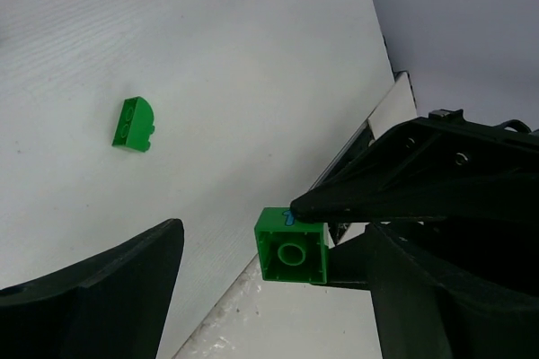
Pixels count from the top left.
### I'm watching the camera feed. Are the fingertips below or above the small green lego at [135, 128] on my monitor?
below

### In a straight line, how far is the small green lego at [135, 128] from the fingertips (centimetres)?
~21.6 centimetres

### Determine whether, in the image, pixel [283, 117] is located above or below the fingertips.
above

